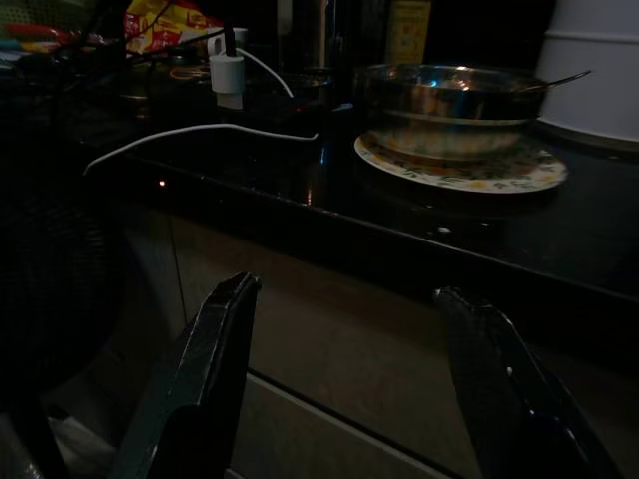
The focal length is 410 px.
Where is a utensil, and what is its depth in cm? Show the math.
Position in the image: (440, 112)
Edges: (366, 110), (537, 115)
Span in the image = sqrt((537 - 366)^2 + (115 - 110)^2) = 171 px
Real span ≈ 14.1 cm
Distance = focal length * real span / span in the image = 410 * 14.1 / 171 = 33.8 cm
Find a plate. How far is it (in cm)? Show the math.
Position in the image: (529, 169)
Edges: (365, 160), (567, 171)
Span in the image = sqrt((567 - 365)^2 + (171 - 160)^2) = 202 px
Real span ≈ 17.1 cm
Distance = focal length * real span / span in the image = 410 * 17.1 / 202 = 34.7 cm
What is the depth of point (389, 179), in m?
0.35
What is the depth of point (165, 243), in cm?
43.6
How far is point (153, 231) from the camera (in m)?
0.43
